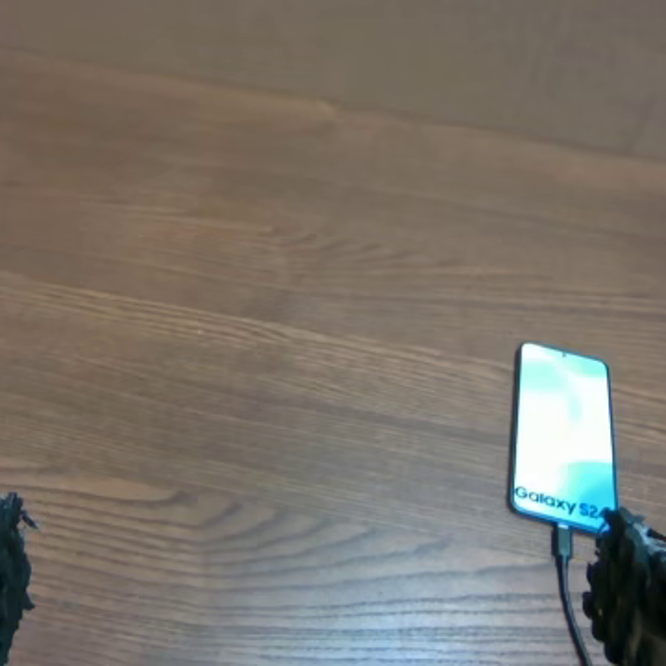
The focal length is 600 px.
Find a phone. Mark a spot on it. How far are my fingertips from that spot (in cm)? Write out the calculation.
Where the fingertips would meet: pixel (311, 546), depth ≈ 9.5 cm
Phone: pixel (561, 433), depth ≈ 45.9 cm
Ahead = object depth − fingertip depth = 45.9 − 9.5 = 36.4 cm
Right of the fingertips ≈ 18.7 cm
Down from the fingertips ≈ 4.3 cm
Distance = √(ahead² + right² + down²) = √(36.4² + 18.7² + 4.3²) = 41.1 cm
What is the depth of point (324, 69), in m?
0.726
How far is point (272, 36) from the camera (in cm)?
70.5
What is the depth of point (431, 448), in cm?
44.7
